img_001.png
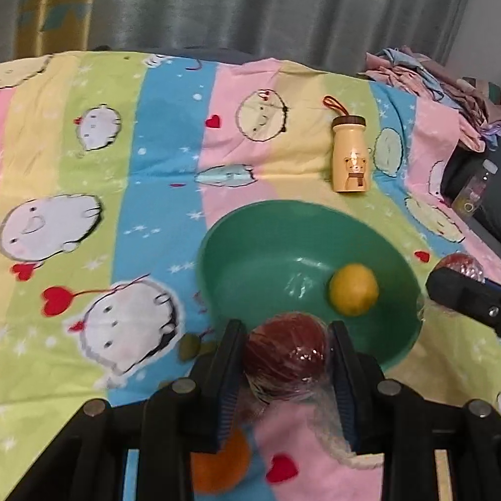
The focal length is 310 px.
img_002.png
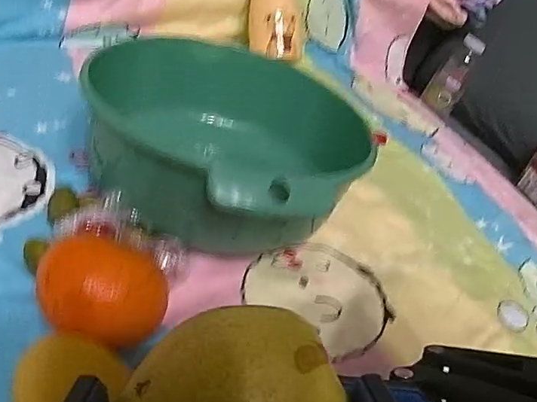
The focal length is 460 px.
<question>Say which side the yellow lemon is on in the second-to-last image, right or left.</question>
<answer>Right</answer>
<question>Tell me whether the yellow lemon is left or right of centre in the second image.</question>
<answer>Left</answer>
